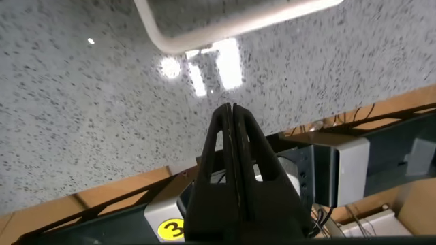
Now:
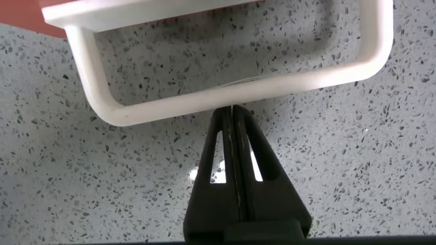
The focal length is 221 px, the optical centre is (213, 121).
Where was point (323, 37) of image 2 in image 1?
out of view
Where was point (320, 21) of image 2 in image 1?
out of view
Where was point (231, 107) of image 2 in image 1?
on the gripper
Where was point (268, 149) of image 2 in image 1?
on the gripper
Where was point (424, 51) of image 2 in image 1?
out of view
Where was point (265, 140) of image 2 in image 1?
on the gripper
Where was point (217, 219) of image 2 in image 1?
on the gripper
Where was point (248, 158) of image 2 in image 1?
on the gripper
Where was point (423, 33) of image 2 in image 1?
out of view
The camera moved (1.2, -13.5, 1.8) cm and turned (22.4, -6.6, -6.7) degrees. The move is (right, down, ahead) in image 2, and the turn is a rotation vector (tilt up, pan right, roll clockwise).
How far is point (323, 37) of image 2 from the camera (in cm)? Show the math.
Same point in image 1: out of view, so can't triangulate
Depth by eye ≈ 14.3 cm
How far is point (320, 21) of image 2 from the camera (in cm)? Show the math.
Same point in image 1: out of view, so can't triangulate
Depth by eye ≈ 14.1 cm
